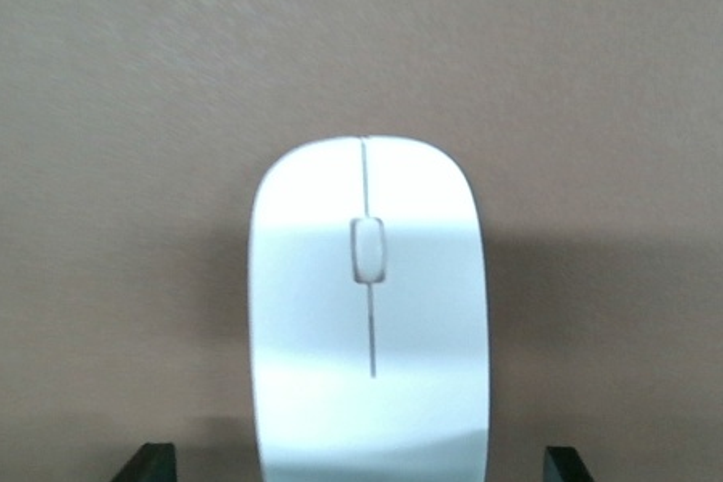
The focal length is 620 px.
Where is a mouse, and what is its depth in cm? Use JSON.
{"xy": [368, 299], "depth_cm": 14.8}
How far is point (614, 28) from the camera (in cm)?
16.6
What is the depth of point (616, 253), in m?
0.17
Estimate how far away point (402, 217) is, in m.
0.15
